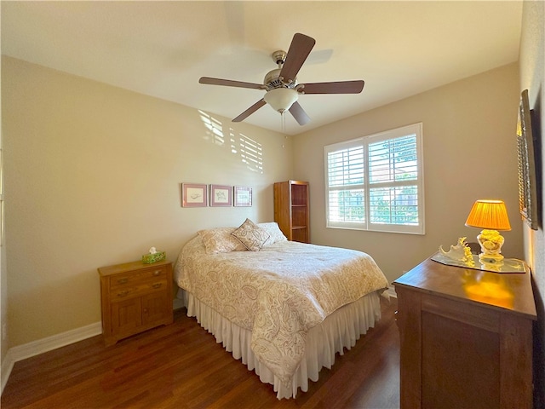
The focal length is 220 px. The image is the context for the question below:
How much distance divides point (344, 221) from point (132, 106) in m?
3.43

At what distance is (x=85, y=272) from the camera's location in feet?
7.56

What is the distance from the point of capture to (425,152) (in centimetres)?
278

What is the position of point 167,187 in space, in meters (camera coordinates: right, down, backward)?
(-1.39, -0.23, -2.87)

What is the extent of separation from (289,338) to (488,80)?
3300 mm

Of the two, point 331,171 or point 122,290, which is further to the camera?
point 331,171

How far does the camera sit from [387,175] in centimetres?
313

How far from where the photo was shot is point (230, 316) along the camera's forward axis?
1.91 meters

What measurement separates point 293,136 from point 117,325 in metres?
4.01

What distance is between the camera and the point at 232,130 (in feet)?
11.7

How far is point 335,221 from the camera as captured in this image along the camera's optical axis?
380 cm

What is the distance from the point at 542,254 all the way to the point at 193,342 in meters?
2.64

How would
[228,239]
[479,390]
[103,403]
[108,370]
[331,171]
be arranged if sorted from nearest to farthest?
[479,390]
[103,403]
[108,370]
[228,239]
[331,171]

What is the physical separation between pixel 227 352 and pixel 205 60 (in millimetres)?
2769

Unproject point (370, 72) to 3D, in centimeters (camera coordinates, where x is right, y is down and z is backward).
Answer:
(105, -142, -232)

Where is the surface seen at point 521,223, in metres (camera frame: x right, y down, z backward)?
(2.50, 0.19, -2.17)

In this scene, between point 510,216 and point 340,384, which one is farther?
point 510,216

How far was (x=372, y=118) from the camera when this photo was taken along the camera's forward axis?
3266mm

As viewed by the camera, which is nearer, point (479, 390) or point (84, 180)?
point (479, 390)

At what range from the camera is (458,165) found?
256 cm

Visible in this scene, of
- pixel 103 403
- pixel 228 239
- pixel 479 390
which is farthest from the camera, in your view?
pixel 228 239

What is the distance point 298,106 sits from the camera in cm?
222

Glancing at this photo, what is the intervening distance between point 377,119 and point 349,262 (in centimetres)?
226
